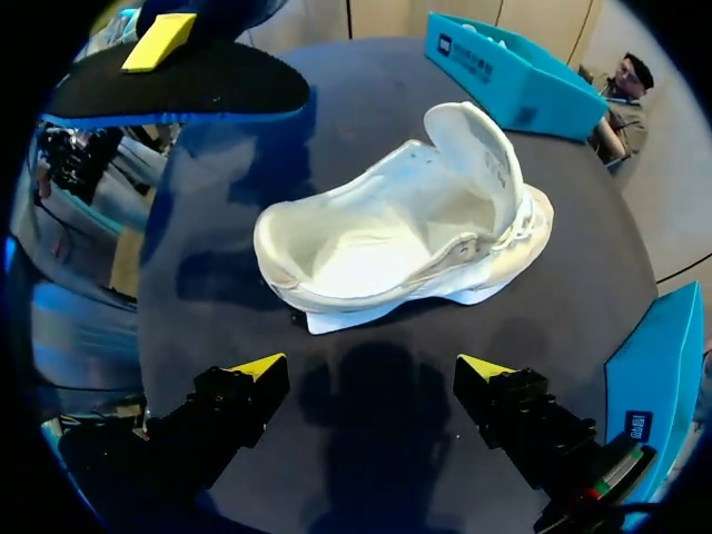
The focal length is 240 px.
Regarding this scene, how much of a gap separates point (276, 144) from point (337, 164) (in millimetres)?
115

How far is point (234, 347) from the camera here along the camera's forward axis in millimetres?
207

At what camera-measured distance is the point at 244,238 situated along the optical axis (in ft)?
0.802

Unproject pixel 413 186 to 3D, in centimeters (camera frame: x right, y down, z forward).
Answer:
(3.1, -6.6, 16.7)

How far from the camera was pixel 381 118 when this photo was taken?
0.304 meters

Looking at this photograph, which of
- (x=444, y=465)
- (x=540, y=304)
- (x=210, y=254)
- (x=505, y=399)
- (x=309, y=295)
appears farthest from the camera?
(x=210, y=254)

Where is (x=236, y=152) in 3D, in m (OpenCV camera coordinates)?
(-0.217, -0.193, 0.293)

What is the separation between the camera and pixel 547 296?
0.218m

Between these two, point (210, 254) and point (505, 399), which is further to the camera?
point (210, 254)

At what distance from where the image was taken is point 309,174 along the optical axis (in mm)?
270

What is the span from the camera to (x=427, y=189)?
170 millimetres

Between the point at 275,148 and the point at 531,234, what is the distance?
344mm

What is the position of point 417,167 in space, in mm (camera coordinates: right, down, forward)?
(32, -74, 150)

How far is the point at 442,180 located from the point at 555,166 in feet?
1.040

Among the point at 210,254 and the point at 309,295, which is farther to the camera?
the point at 210,254

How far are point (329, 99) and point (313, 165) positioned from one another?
0.578ft

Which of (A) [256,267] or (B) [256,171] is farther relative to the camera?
(B) [256,171]

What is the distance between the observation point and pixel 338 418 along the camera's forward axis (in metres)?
0.188

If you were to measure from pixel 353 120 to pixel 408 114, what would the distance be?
0.090 m

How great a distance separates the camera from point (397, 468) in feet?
0.556

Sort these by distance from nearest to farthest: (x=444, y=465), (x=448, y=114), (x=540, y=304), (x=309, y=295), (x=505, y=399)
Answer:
1. (x=505, y=399)
2. (x=448, y=114)
3. (x=309, y=295)
4. (x=444, y=465)
5. (x=540, y=304)

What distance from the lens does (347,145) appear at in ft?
0.934

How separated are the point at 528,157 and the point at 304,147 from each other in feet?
1.157
